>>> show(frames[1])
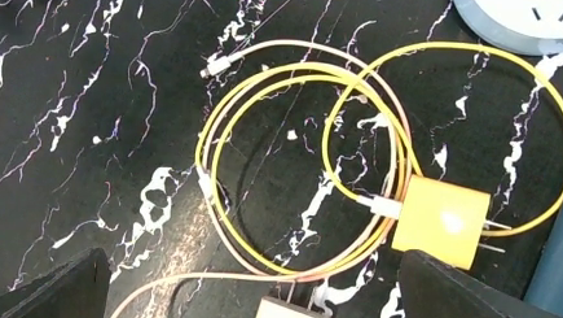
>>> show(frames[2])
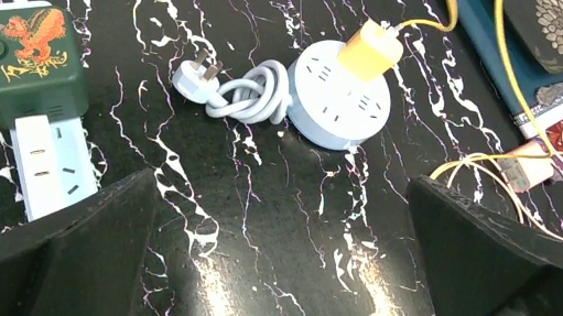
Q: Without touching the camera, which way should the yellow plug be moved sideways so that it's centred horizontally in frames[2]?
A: left
